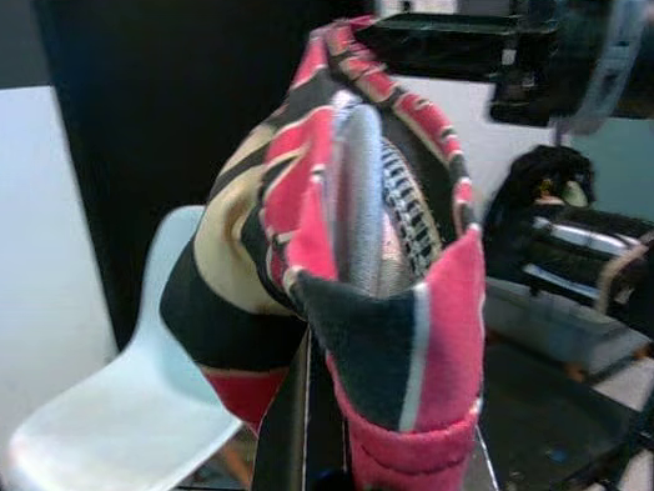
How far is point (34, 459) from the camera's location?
845 mm

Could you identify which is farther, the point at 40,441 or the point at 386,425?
the point at 40,441

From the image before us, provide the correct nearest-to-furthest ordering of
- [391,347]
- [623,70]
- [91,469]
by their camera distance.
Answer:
[391,347] < [623,70] < [91,469]

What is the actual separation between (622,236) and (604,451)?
0.410m

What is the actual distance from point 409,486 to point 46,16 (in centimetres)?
112.8

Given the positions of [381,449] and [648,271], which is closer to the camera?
[381,449]

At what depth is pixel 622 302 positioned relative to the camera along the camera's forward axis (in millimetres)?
1020

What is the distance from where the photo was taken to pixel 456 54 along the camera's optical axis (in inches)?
9.06

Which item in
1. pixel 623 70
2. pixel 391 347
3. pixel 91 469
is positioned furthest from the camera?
pixel 91 469

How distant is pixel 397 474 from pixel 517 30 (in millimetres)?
214

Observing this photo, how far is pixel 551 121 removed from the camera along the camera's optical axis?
0.239 metres

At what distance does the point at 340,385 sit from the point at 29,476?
0.984 meters

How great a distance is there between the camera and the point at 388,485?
61 mm

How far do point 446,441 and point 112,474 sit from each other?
3.033 ft

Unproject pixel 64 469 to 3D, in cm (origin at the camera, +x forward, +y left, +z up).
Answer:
(83.2, 44.7, -38.0)

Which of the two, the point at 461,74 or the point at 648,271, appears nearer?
the point at 461,74

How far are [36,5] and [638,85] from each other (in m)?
1.027

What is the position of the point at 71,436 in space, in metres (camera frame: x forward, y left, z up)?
(0.888, 0.462, -0.345)

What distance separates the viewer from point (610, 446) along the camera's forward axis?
0.887 metres

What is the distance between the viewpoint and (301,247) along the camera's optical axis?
0.068 m

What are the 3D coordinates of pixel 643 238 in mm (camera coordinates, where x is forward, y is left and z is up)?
(996, -615, 14)

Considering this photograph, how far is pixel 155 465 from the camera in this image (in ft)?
2.731

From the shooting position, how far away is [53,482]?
2.663 feet
